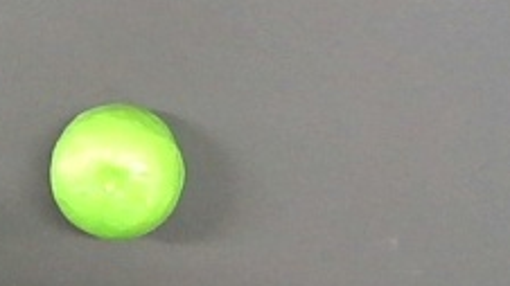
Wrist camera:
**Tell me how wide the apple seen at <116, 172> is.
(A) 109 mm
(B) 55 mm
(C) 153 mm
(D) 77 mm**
D

